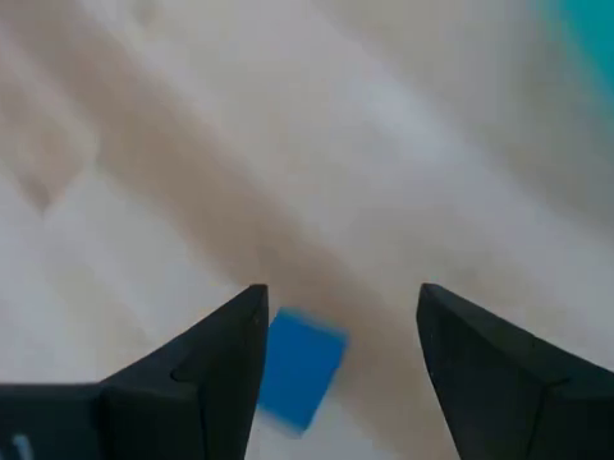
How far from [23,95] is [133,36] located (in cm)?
6.4

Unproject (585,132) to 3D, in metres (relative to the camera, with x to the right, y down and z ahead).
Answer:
(0.097, -0.034, 0.145)

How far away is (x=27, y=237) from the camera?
0.652 feet

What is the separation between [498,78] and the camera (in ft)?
0.497

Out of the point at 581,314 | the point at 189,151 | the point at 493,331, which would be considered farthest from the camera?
the point at 189,151

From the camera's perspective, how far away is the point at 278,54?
0.170m

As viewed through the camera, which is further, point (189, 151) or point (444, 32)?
point (189, 151)

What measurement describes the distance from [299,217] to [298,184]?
1.3 centimetres

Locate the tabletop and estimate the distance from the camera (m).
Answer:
(149,153), 0.184 m

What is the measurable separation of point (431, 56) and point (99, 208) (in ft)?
0.508

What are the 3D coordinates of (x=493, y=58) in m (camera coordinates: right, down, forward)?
(0.067, -0.062, 0.152)

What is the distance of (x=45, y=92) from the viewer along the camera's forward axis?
7.72 inches

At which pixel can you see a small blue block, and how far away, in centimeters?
[303,364], 15.8 centimeters

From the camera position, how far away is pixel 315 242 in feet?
0.547

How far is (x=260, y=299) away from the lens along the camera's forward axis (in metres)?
0.096

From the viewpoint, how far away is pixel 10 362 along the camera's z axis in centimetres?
20.1

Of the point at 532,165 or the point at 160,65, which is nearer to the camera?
the point at 532,165

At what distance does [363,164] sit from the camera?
16.2cm
